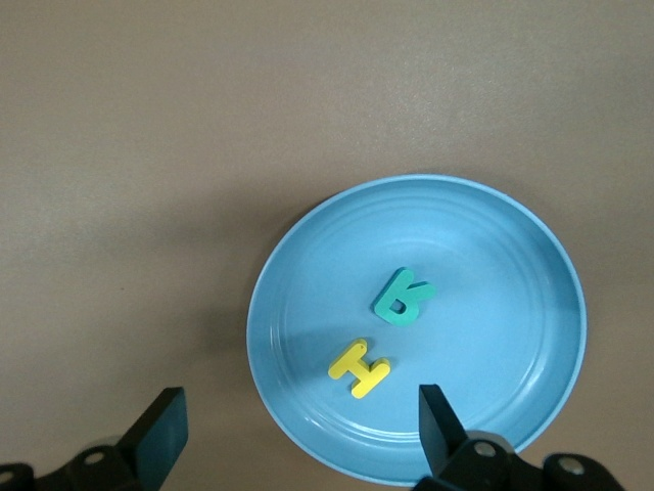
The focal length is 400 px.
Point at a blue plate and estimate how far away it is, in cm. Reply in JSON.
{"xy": [511, 297], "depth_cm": 24.1}
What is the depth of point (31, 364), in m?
0.272
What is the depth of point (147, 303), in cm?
25.9
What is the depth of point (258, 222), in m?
0.244
